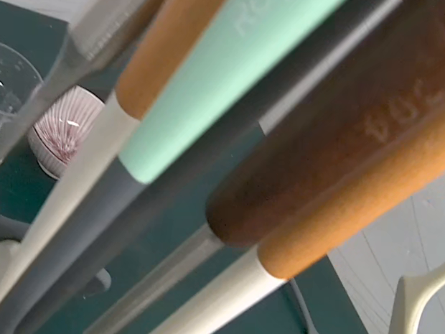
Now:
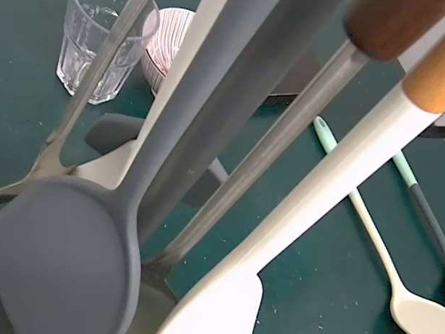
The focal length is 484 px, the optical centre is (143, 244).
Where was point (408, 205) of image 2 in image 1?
hidden
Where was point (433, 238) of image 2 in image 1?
[296, 302]
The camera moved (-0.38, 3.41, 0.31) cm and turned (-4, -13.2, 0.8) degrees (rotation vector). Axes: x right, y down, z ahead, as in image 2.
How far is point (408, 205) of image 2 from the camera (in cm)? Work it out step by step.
Same point in image 1: hidden, so can't triangulate
Depth by eye ~ 62.0 cm
